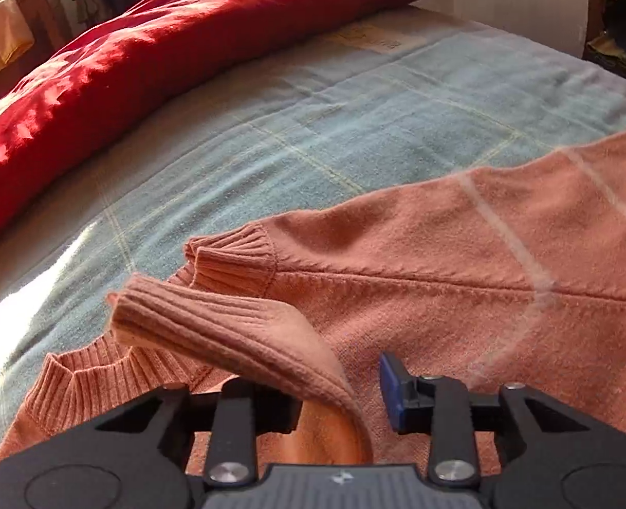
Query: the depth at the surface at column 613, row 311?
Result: 6.1 in
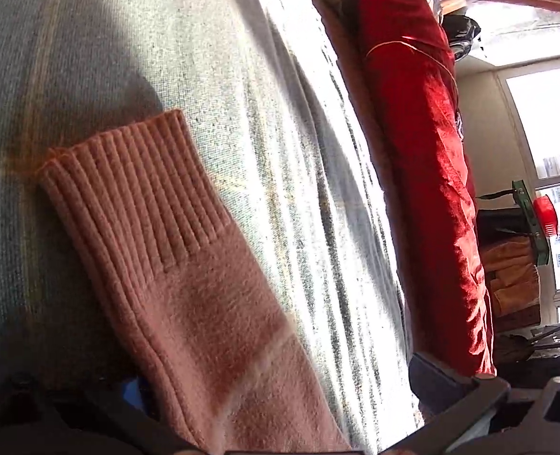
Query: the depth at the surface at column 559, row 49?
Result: 60.5 in
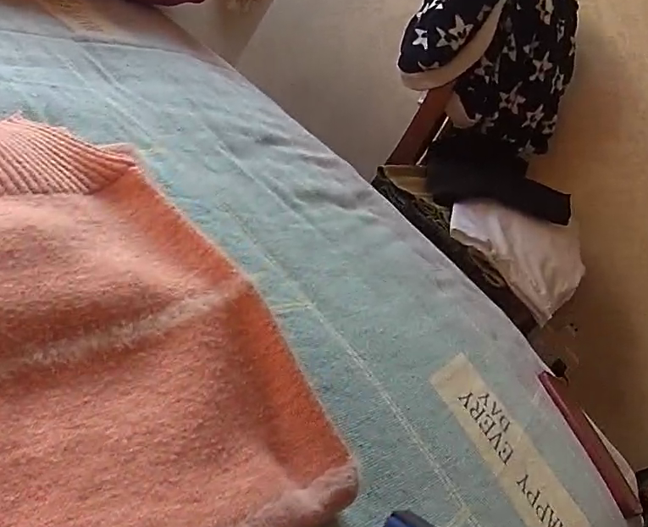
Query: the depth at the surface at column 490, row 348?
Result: 20.1 in
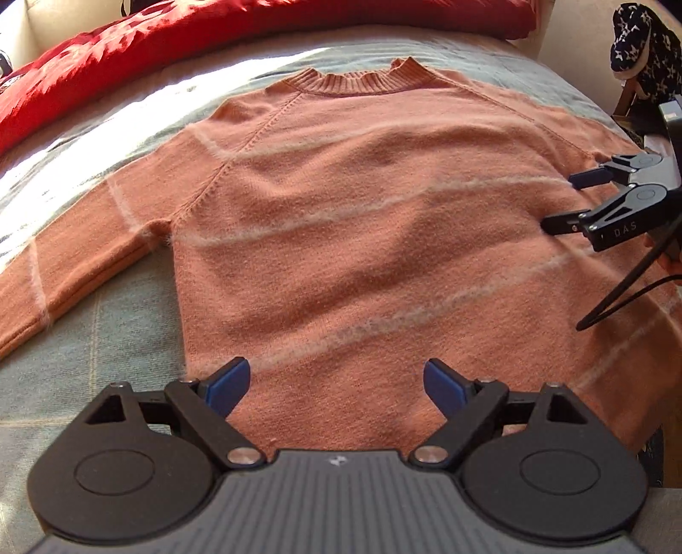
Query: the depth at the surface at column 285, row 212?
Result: 8.6 in
